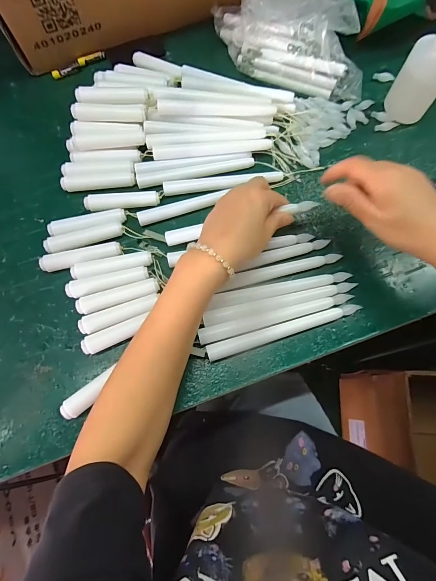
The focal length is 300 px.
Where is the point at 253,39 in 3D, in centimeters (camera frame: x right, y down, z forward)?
(4.8, -34.4, 41.3)

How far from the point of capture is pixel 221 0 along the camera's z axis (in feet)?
1.458

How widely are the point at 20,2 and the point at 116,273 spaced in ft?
1.140

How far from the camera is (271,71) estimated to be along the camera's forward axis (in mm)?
419

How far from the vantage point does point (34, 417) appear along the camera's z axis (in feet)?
1.014

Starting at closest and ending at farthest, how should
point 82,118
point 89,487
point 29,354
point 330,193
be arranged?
1. point 89,487
2. point 330,193
3. point 29,354
4. point 82,118

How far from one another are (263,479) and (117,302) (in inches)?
11.90

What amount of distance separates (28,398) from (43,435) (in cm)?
4.1

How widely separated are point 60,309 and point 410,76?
49.4 centimetres

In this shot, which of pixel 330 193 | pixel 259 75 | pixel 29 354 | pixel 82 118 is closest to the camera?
pixel 330 193

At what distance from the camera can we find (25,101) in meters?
0.425

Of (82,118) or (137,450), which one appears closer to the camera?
(137,450)

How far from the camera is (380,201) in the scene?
270mm

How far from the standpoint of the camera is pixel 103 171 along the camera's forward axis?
37.4 cm

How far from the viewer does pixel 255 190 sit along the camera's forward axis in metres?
0.283

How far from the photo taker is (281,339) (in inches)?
12.81

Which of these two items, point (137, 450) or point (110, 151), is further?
point (110, 151)

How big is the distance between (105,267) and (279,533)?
30.6 cm

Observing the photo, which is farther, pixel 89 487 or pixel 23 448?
pixel 23 448

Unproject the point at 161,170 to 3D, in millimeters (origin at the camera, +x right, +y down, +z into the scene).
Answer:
(-71, -150, 377)

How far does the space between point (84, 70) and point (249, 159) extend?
11.41 inches

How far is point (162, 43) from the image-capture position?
45.5cm

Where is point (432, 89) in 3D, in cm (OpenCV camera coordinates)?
(25.6, -24.0, 36.0)
